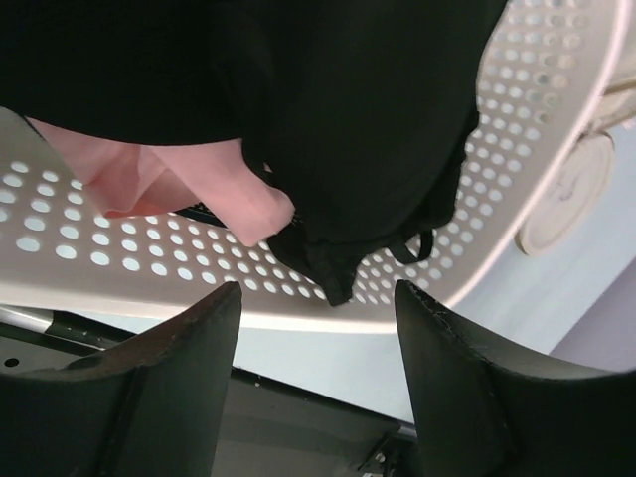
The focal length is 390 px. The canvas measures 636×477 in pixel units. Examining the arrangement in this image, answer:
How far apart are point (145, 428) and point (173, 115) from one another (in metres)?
0.11

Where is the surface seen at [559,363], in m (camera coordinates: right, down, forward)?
(0.045, 0.024, 0.072)

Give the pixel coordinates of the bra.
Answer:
(378, 149)

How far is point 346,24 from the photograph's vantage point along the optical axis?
0.421 ft

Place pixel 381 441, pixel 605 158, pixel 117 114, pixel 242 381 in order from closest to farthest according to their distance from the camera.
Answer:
pixel 117 114
pixel 242 381
pixel 605 158
pixel 381 441

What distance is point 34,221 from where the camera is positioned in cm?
14.4

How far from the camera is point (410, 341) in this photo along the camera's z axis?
0.402 ft

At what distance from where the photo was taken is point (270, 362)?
332 millimetres

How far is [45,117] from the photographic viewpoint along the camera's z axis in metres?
0.13

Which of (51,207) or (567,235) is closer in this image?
(51,207)

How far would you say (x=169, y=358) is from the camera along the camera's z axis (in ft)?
0.26

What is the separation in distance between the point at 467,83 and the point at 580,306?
69.6 centimetres

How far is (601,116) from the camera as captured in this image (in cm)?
38.9

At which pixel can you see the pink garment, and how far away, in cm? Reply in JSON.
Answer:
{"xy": [169, 175], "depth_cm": 17.8}

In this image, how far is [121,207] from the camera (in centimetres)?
16.8

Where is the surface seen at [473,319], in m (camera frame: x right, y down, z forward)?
(0.191, 0.103, 0.482)

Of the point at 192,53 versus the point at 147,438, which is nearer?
the point at 147,438

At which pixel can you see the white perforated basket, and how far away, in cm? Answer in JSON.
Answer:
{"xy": [537, 109], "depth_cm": 25.8}

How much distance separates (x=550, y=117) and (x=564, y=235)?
29.1 centimetres

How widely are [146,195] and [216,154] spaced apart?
0.04 metres
